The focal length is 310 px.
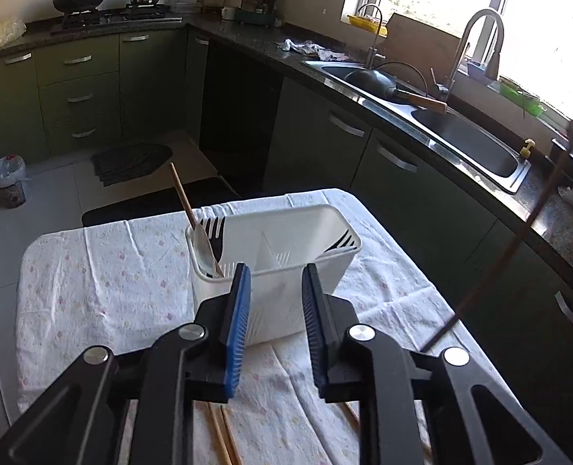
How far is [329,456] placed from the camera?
267 millimetres

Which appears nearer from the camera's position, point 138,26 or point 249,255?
point 249,255

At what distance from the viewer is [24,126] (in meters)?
1.163

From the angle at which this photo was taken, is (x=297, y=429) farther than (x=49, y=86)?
No

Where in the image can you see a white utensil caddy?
(278, 266)

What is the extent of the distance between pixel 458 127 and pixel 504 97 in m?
0.251

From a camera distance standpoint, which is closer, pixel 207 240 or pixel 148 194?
pixel 207 240

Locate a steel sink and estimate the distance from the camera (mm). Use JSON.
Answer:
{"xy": [455, 135], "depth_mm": 968}

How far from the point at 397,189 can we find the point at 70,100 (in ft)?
5.365

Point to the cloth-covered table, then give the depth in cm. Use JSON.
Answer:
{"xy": [100, 282], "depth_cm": 35.4}

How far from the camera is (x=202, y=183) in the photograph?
1.616 meters

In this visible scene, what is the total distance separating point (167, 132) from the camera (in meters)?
1.829

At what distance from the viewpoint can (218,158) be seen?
1.587 meters

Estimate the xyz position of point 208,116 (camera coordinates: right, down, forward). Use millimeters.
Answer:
(-408, -604, 1522)

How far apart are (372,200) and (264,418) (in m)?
0.709

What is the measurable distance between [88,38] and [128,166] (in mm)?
781

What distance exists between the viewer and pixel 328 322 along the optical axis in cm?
9.1

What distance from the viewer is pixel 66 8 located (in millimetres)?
1034

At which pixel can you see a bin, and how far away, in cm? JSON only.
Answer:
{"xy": [8, 180], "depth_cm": 109.2}

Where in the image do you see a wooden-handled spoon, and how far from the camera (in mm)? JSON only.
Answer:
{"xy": [197, 228], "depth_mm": 250}

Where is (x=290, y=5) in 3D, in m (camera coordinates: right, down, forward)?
(0.038, -1.328, 1.486)

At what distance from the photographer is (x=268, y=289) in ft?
0.823
